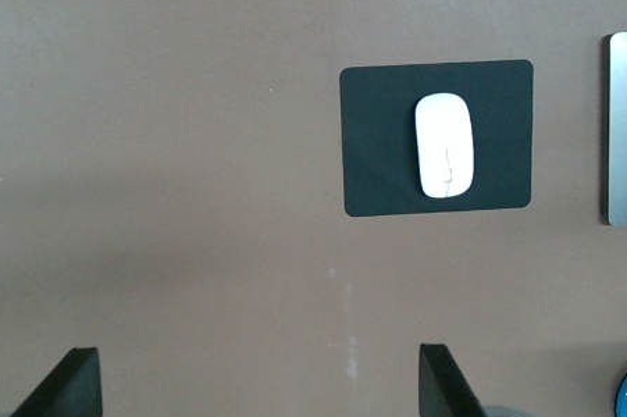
- Rotating the image by a full turn, which half holds the mouse, left or right?
= right
- A person stands in front of the camera, facing it. Which of their hands, left or right, is farther from the mouse?
= right
